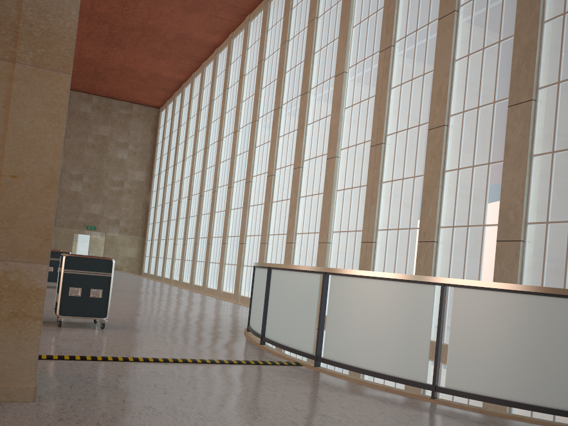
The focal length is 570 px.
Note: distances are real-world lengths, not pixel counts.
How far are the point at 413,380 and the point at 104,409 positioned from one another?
4.49m

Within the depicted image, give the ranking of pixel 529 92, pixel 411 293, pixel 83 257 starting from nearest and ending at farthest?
pixel 411 293, pixel 83 257, pixel 529 92

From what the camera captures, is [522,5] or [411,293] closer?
[411,293]

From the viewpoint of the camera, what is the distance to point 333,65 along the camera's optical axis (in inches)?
979

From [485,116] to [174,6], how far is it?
26246 mm

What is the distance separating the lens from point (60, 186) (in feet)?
186

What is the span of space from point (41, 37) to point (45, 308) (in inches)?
423

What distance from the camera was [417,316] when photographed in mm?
8374

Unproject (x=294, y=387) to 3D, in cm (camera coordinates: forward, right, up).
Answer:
(800, 16, -249)

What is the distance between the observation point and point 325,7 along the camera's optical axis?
26.4 m

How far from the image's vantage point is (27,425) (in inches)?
202

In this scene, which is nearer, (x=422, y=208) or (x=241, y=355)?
(x=241, y=355)

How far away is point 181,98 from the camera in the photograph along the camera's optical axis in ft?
169

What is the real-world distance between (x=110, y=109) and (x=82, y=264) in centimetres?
5027

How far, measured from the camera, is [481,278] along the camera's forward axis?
1498 cm

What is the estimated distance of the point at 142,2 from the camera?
36447 mm

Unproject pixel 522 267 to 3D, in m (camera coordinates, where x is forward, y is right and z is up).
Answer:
(13.75, 5.81, -1.33)

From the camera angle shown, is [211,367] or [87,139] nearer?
[211,367]

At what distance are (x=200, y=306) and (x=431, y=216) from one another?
926 centimetres

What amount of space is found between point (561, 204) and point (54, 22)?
11.3 meters

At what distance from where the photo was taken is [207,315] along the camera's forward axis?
1778 cm

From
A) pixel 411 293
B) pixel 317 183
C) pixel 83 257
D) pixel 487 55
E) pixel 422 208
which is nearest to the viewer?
pixel 411 293

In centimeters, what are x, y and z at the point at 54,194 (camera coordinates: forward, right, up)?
(617, -246, 20)
